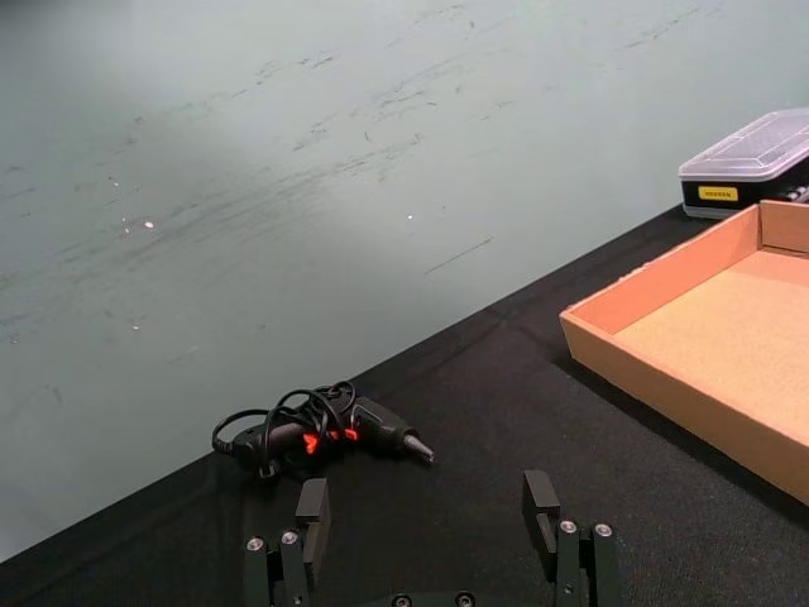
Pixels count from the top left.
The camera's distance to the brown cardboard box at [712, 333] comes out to 33.6cm.
